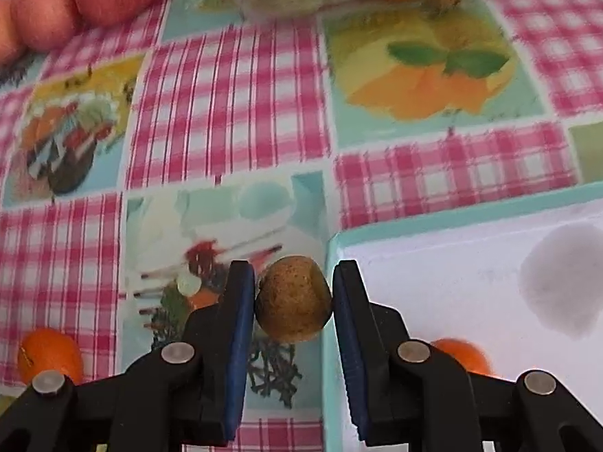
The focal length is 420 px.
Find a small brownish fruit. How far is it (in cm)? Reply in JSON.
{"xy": [292, 299], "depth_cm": 11.1}
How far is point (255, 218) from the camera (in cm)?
21.2
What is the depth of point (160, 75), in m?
0.278
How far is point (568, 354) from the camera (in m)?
0.141
